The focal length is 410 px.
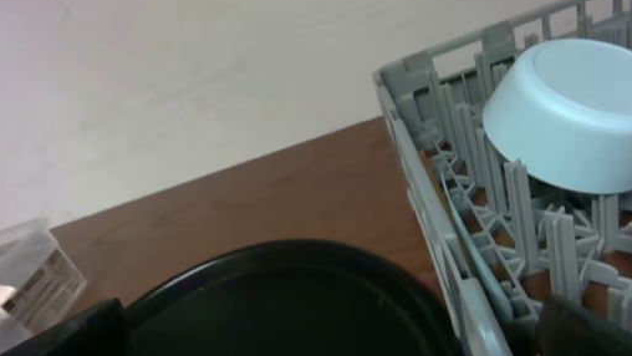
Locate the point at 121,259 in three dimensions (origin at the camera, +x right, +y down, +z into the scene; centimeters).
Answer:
(-25.4, 10.7, 53.6)

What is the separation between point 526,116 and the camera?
0.24 metres

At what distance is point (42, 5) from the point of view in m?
0.56

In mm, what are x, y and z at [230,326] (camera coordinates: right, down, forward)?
(-73, 128, 349)

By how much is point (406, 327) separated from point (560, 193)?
15.6cm

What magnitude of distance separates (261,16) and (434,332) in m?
0.46

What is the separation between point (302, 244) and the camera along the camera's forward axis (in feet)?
1.28

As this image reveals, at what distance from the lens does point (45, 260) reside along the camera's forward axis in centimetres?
45.9

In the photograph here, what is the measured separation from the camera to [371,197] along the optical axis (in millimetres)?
443

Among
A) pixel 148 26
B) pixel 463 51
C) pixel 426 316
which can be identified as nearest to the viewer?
pixel 426 316

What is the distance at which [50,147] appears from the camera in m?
0.66

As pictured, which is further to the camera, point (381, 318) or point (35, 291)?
point (35, 291)

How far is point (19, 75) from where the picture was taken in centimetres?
60.4

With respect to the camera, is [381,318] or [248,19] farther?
[248,19]

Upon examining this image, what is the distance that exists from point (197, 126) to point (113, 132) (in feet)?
0.44

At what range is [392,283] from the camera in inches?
12.24

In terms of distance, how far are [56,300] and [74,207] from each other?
30.2 cm

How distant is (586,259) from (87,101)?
656 millimetres

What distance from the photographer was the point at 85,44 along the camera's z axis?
576 mm

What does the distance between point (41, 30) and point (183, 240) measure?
357 mm

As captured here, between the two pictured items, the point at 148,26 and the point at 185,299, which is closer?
the point at 185,299

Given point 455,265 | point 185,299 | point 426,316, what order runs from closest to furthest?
point 455,265, point 426,316, point 185,299

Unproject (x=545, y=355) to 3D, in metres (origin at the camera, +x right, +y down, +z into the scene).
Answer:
(0.053, 0.041, 0.090)
